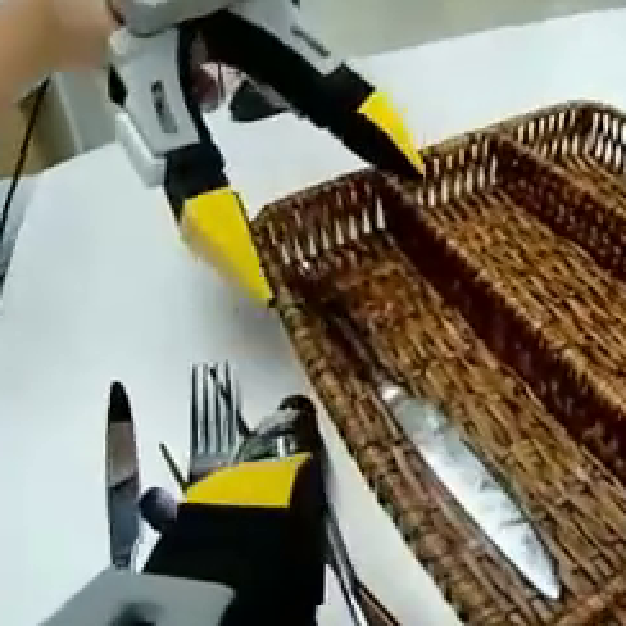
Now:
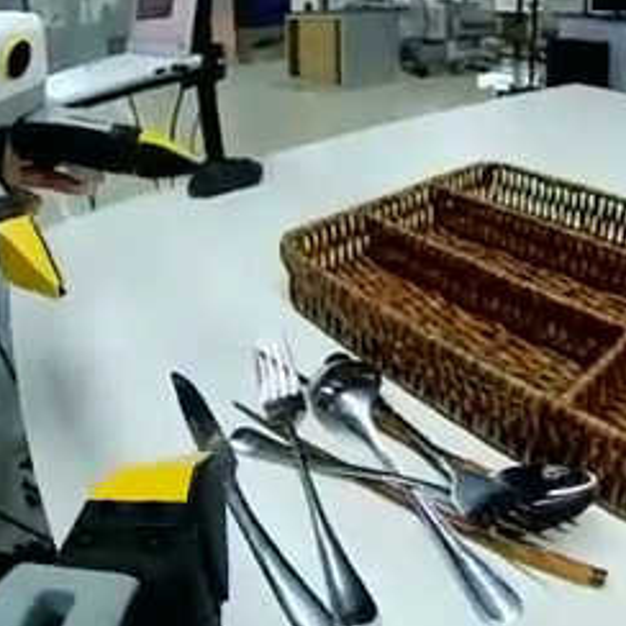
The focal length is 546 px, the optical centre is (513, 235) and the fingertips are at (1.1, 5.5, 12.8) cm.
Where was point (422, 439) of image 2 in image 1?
[351, 573]
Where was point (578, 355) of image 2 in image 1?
out of view
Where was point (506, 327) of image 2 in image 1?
[539, 399]
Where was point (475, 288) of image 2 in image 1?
[503, 331]
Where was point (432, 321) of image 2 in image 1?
[435, 366]
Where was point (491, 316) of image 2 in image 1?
[521, 376]
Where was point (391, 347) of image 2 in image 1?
[339, 425]
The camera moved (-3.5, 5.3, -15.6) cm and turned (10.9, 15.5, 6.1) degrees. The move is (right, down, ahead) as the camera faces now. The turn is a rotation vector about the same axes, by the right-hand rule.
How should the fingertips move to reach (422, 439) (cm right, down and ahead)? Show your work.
Match in image 1: (351, 573)
Lens distortion: too large to triangulate
Depth by eye ≈ 27.0 cm
Right of the camera ≈ -4.8 cm
Down from the camera ≈ 10.8 cm
From the fingertips = (right, down, depth) - fingertips = (-4.8, 10.8, 27.0) - (1.1, 5.5, 12.8) = (-5.9, 5.3, 14.2) cm
Is that point where the fingertips would close? no
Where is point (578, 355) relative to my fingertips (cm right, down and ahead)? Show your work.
Match in image 1: out of view, so can't triangulate
Depth by eye ≈ 33.3 cm
Right of the camera ≈ 4.0 cm
Down from the camera ≈ 7.5 cm
From the fingertips = (right, down, depth) - fingertips = (4.0, 7.5, 33.3) - (1.1, 5.5, 12.8) = (2.9, 2.0, 20.5) cm
Is that point where the fingertips would close? no
